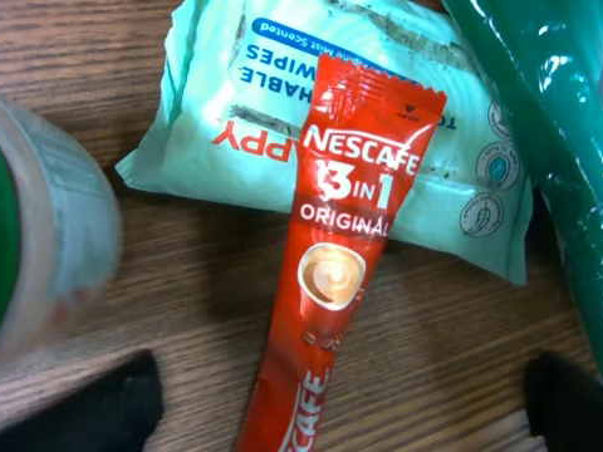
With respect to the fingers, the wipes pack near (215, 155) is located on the left.
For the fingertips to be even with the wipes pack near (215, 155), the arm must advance 2.7 cm.
